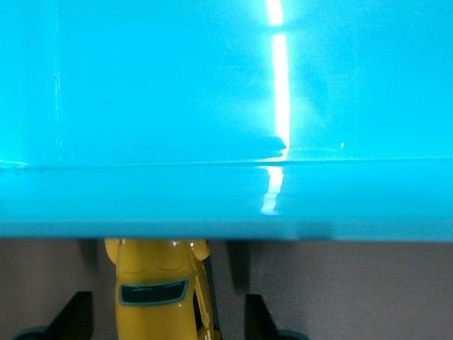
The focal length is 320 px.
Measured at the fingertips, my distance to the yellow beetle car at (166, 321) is 0.029 m.
